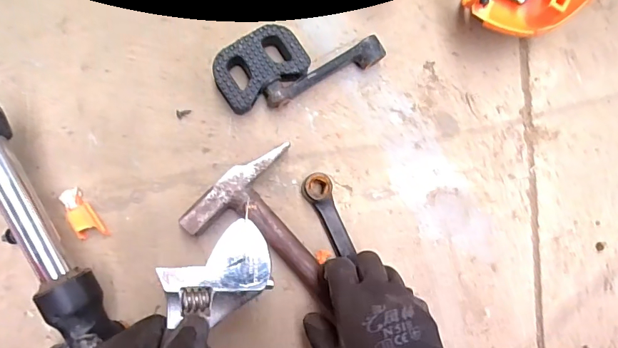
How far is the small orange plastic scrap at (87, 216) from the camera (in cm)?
38.0
